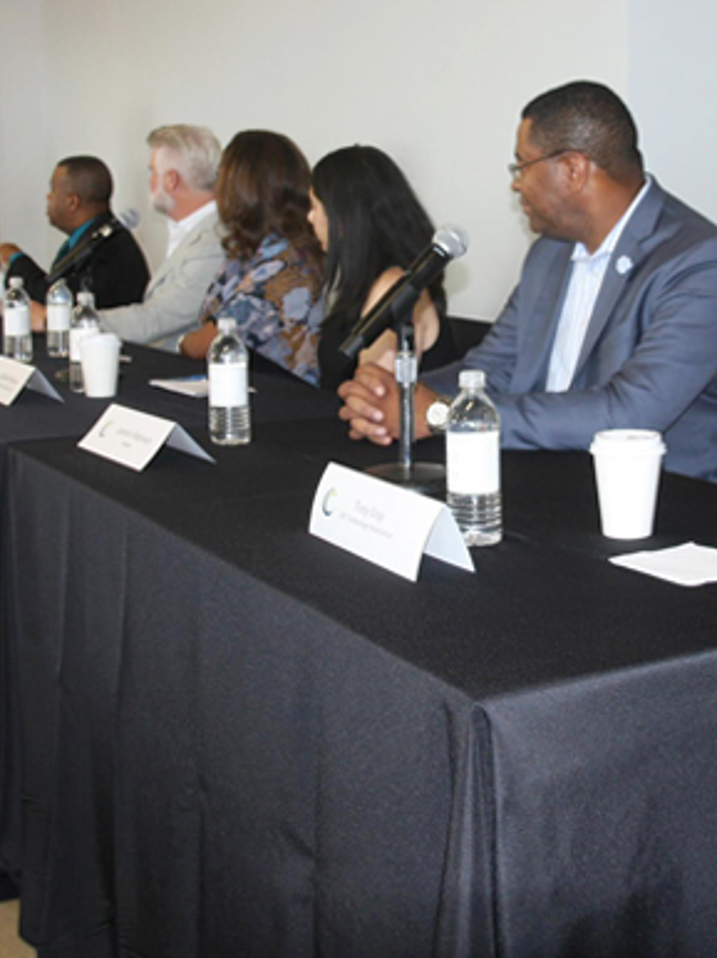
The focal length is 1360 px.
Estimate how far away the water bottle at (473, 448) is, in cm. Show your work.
Opposite edges: (472, 370), (475, 547)
Actual size ≈ 18.7 cm
Size in the image = √((475 - 472)² + (547 - 370)²) = 177 px
Distance from the camera = focal length · actual size / size in the image = 1360 · 18.7 / 177 = 143.7 cm
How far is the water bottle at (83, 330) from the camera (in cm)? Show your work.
Opposite edges: (92, 293), (70, 388)
Actual size ≈ 20.0 cm
Size in the image = √((92 - 70)² + (388 - 293)²) = 98 px
Distance from the camera = focal length · actual size / size in the image = 1360 · 20.0 / 98 = 277.6 cm
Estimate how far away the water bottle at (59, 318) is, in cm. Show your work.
Opposite edges: (59, 279), (59, 358)
Actual size ≈ 19.5 cm
Size in the image = 358 - 279 = 79 px
Distance from the camera = focal length · actual size / size in the image = 1360 · 19.5 / 79 = 335.7 cm
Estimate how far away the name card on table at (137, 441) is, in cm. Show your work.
Opposite edges: (95, 422), (214, 462)
Actual size ≈ 18.2 cm
Size in the image = √((214 - 95)² + (462 - 422)²) = 126 px
Distance from the camera = focal length · actual size / size in the image = 1360 · 18.2 / 126 = 196.4 cm
